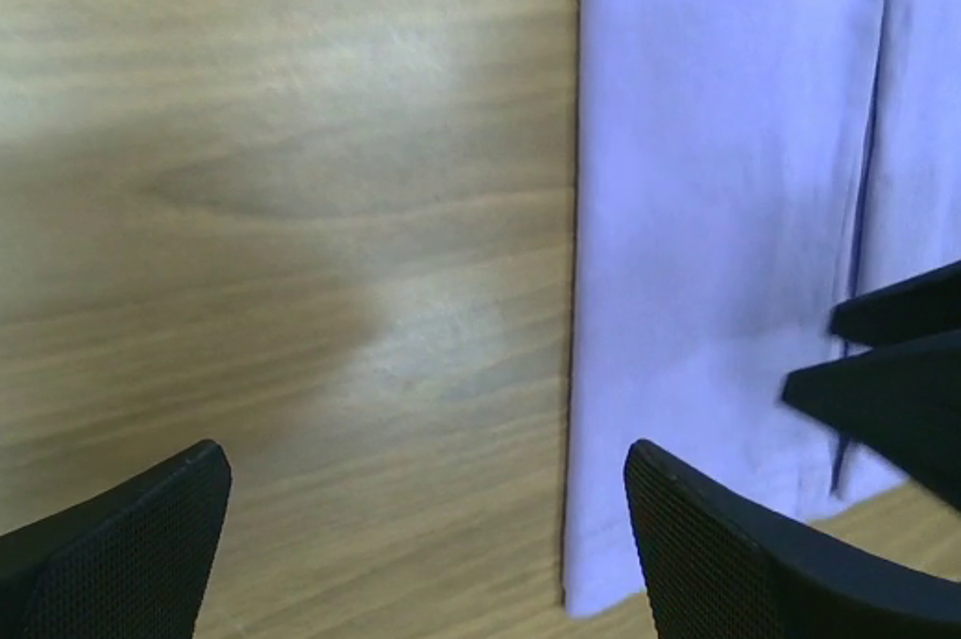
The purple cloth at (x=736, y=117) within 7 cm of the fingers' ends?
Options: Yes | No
No
